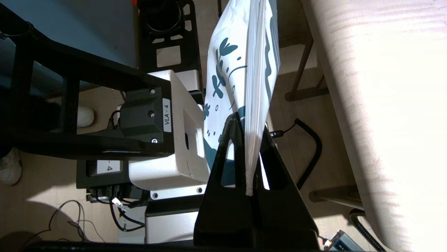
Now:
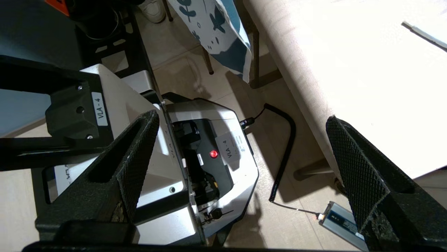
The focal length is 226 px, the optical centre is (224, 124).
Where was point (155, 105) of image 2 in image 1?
[199, 105]
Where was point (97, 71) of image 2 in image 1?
[169, 78]
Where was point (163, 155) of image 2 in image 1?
[199, 157]
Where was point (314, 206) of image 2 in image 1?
[323, 231]
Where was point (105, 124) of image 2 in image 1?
[169, 130]
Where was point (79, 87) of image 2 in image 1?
[152, 91]
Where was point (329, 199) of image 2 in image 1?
[339, 228]
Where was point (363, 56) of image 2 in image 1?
[428, 116]
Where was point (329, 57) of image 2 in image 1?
[391, 109]
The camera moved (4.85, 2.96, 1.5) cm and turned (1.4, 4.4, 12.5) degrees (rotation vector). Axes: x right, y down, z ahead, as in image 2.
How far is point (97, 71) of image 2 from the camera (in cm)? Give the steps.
In image 1: (169, 78)
Lens distortion: small
Corrected for the turn = (169, 78) rotated by (-1.4, -4.4, -12.5) degrees = (142, 98)
Disparity in x = 142 - 97 = 45 px
Pixels from centre = 142 - 224 = -82 px
Depth = (focal length × move right - pixels from centre × move ahead) / disparity = (226 × 4.85 - (-82) × 1.5) / 45 = (1096.1 - (-123)) / 45 = 1219.1 / 45 = 27.1 cm
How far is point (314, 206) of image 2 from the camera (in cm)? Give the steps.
In image 1: (323, 231)
Lens distortion: small
Corrected for the turn = (323, 231) rotated by (-1.4, -4.4, -12.5) degrees = (325, 212)
Disparity in x = 325 - 314 = 11 px
Pixels from centre = 325 - 224 = 101 px
Depth = (focal length × move right - pixels from centre × move ahead) / disparity = (226 × 4.85 - 101 × 1.5) / 11 = (1096.1 - 151.5) / 11 = 944.6 / 11 = 85.9 cm
